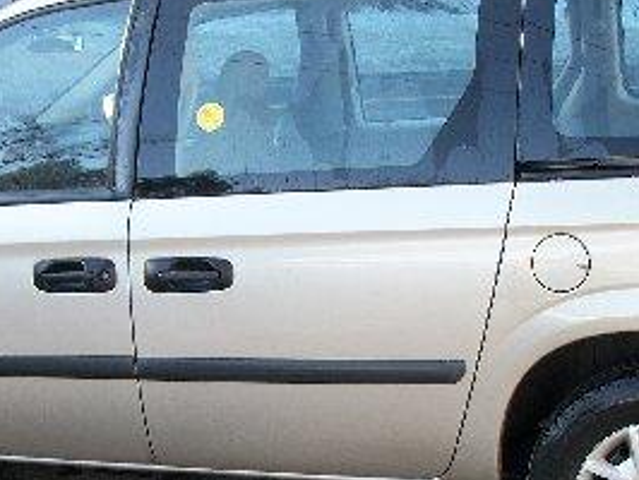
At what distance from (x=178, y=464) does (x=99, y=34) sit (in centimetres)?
128

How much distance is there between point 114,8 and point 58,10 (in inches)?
7.5

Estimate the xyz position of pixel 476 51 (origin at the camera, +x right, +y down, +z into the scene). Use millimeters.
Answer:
(418, -499, 3938)

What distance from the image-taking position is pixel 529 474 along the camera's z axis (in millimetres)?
3920

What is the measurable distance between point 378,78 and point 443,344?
758 millimetres

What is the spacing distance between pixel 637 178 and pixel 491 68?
490mm

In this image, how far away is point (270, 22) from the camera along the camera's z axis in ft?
13.7

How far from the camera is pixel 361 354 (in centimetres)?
394

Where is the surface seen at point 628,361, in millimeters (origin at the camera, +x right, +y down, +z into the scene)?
(812, 320, 3870)

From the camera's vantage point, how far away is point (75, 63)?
4.35 m

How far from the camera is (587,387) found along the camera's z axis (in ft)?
12.7

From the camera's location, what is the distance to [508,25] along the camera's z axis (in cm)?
393

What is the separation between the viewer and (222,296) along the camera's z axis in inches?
158

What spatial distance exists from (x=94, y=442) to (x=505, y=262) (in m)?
1.37

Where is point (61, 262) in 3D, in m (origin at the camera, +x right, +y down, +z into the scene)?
(-0.73, 0.07, 4.16)

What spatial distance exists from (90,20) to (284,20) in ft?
2.01

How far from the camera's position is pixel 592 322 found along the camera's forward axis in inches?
147

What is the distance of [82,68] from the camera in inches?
171
